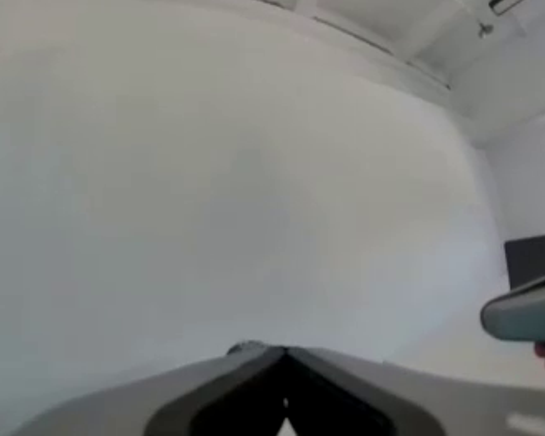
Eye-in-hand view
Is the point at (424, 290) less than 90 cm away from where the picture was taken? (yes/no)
No
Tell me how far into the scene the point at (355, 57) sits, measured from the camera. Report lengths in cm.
About 206.0 cm
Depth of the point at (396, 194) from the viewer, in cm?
About 164.3 cm
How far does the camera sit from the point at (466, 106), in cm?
About 269.0 cm
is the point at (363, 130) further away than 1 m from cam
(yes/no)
Yes
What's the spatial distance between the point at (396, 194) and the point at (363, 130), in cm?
About 51.7 cm
